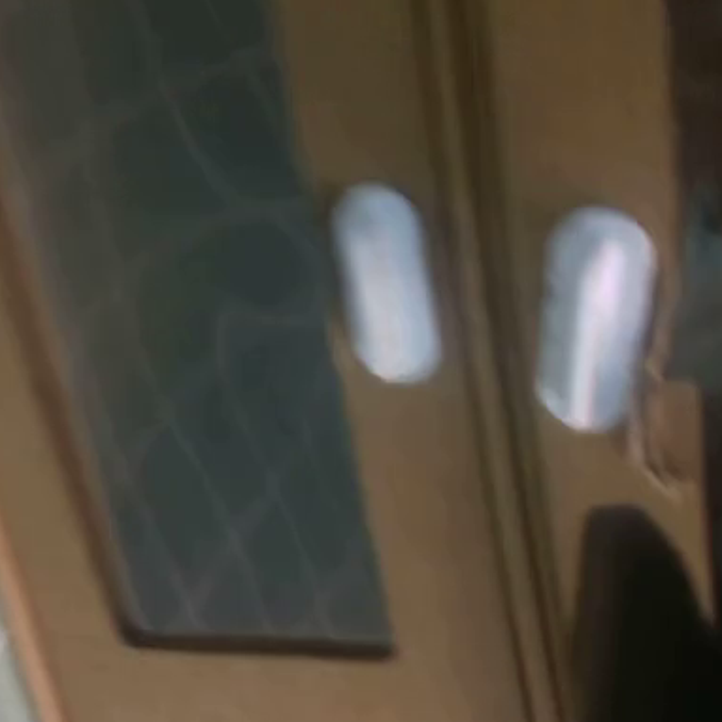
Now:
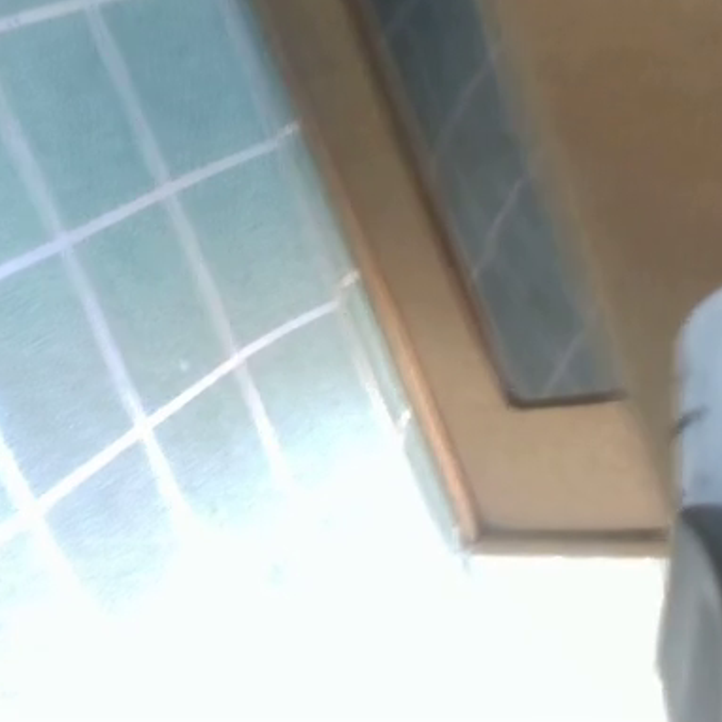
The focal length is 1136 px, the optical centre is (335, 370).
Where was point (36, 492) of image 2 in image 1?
out of view
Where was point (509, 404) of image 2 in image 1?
[124, 638]
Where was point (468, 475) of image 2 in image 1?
[75, 715]
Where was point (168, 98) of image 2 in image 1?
out of view
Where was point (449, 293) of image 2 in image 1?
[62, 502]
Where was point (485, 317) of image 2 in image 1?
[103, 537]
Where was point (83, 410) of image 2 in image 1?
out of view
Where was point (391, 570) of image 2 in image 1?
out of view
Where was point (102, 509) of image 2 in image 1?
out of view
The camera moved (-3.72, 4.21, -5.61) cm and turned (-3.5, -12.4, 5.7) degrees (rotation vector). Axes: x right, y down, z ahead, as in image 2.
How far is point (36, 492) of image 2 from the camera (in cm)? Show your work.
In image 1: out of view, so can't triangulate
Depth by eye: about 25.4 cm
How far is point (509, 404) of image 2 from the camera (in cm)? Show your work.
In image 1: (124, 638)
Lens distortion: small
Corrected for the turn = (124, 638) rotated by (3.5, 12.4, -5.7) degrees = (396, 569)
Shift in y = 569 - 404 = 165 px
Pixels from centre = 569 - 370 = 199 px
Depth = (focal length * move down - pixels from centre * move ahead) / shift = (1136 * 4.21 - 199 * (-5.61)) / 165 = (4782.56 - (-1116.39)) / 165 = 5898.95 / 165 = 35.8 cm
